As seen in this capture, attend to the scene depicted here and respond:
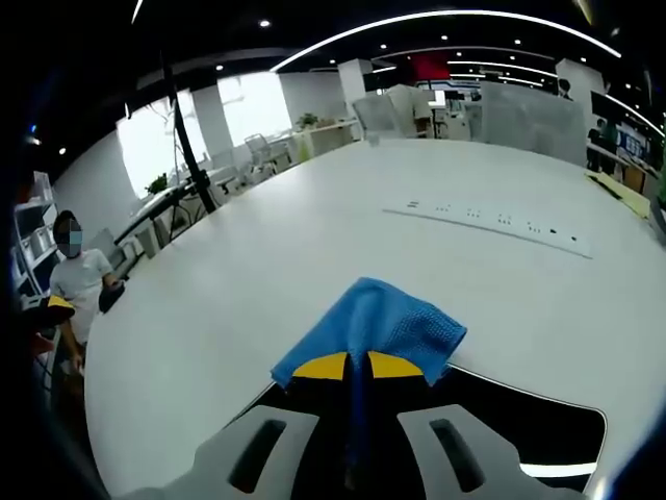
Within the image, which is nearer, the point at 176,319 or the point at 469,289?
the point at 469,289

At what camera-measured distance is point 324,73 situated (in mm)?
4445

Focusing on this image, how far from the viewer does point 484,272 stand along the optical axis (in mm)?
167

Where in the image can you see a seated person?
(73, 276)

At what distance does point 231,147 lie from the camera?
3.685m

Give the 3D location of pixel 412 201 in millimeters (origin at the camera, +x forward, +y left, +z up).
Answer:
(301, -97, 77)

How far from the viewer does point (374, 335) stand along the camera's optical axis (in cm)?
11.7

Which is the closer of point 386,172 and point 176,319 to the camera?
point 176,319

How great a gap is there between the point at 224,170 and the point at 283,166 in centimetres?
120.8

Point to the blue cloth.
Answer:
(385, 323)

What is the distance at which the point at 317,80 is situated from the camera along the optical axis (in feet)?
14.502

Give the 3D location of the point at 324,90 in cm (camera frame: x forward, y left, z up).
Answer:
(463.9, 56.9, 440.3)

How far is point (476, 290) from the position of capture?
0.155 meters

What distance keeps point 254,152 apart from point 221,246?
3.737 m

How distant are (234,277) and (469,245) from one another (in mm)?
267

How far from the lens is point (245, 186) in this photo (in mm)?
3719

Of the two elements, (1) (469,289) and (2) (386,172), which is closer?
(1) (469,289)

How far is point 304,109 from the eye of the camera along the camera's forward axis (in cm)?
449.9

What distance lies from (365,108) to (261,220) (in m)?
1.352

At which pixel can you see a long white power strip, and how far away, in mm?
(489,222), 223 mm
